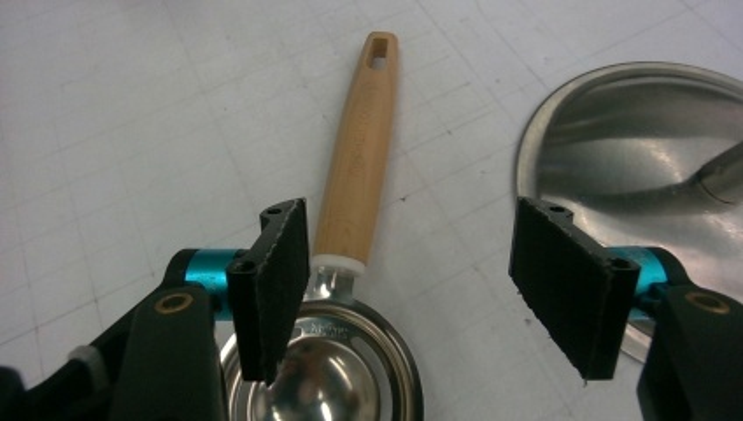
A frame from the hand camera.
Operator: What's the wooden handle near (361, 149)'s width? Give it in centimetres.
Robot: 2 centimetres.
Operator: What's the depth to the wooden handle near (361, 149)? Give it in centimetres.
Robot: 16 centimetres.
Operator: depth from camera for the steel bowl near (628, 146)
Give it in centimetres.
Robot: 17 centimetres.
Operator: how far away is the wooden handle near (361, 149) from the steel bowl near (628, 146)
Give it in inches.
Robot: 5 inches.
